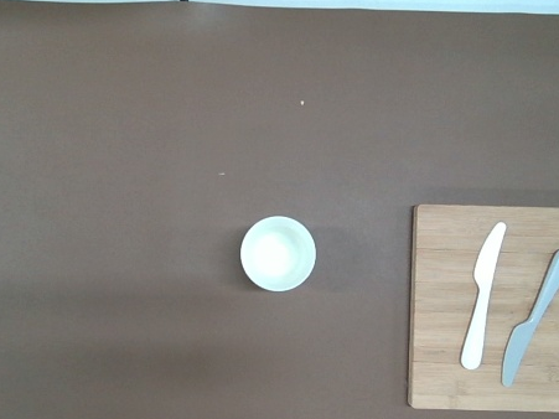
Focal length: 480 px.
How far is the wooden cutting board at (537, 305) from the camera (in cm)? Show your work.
Real size ~ 23.5 cm
Edges: (534, 411), (540, 209)
Apparent size = sqrt((540 - 534)**2 + (411 - 209)**2) = 202 px
Distance from the camera = focal length * real size / apparent size = 480 * 23.5 / 202 = 55.8 cm
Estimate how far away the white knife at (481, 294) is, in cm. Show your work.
Real size ~ 16.7 cm
Edges: (467, 368), (494, 226)
Apparent size = sqrt((494 - 467)**2 + (368 - 226)**2) = 145 px
Distance from the camera = focal length * real size / apparent size = 480 * 16.7 / 145 = 55.3 cm
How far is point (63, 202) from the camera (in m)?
0.57
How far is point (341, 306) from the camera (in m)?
0.57
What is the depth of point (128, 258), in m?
0.57
